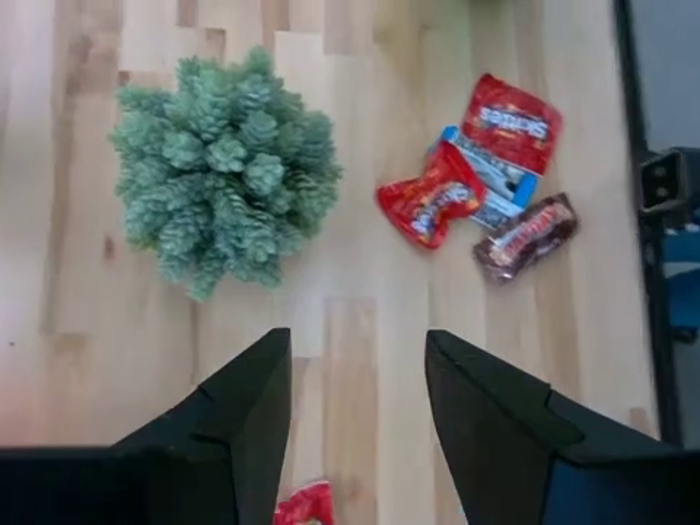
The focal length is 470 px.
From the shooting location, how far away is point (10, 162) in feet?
1.20

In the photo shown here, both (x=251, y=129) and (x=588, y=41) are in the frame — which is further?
(x=588, y=41)

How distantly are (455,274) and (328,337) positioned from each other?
118mm

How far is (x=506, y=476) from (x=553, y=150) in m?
0.41

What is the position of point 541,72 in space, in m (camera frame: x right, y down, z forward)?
(0.175, -0.175, 0.446)

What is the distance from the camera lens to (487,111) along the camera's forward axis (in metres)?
0.42

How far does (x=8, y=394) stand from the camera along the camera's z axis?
33.6cm

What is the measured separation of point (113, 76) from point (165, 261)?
0.725ft

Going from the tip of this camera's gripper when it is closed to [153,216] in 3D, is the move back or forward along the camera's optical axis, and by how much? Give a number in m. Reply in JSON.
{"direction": "forward", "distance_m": 0.153}

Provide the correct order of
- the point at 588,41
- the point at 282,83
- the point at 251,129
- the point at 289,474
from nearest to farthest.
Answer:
the point at 251,129
the point at 282,83
the point at 289,474
the point at 588,41

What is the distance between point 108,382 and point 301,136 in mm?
239

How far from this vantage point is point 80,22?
39.4 centimetres

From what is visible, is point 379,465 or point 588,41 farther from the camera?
point 588,41

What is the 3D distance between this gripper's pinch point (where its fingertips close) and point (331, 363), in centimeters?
27.1

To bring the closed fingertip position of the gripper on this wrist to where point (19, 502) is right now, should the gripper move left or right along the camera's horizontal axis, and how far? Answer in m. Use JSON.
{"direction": "left", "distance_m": 0.028}

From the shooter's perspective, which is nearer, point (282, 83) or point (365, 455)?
point (282, 83)

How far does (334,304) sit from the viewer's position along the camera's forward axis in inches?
15.04

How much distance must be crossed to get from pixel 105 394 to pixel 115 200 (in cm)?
15.4

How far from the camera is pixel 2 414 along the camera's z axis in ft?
1.09

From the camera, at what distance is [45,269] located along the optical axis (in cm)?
35.5

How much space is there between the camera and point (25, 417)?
0.34m

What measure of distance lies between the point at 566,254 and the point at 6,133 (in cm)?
48.1

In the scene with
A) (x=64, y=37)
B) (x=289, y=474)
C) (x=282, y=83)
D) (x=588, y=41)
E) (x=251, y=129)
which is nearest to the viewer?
(x=251, y=129)

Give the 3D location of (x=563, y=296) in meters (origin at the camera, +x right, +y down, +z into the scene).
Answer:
(0.179, 0.029, 0.409)

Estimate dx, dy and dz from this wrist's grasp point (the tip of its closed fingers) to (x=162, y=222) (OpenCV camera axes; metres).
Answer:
(-0.111, -0.043, 0.157)

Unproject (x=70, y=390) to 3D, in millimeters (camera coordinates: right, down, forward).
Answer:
(-213, 97, 343)

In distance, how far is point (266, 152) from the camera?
0.864ft
